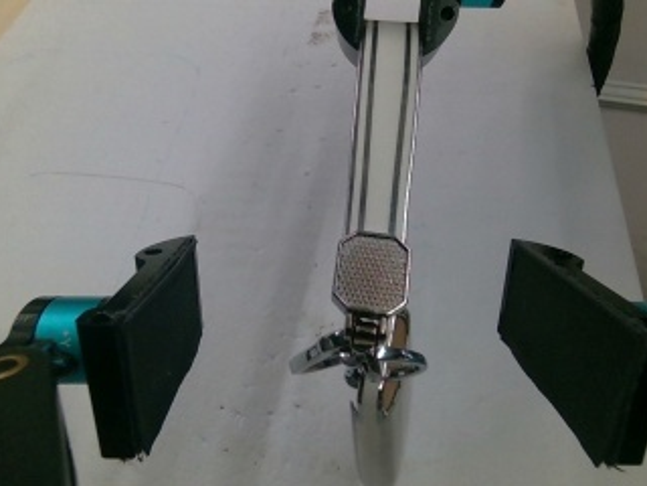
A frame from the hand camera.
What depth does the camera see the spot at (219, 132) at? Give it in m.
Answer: about 0.319 metres
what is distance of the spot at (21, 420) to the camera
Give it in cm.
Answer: about 5.4 centimetres
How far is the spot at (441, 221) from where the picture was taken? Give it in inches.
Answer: about 10.9 inches
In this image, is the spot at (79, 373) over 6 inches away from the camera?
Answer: no
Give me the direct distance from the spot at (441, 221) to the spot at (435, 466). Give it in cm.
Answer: about 13.8 centimetres
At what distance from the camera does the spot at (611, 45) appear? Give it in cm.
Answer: about 33.0 centimetres
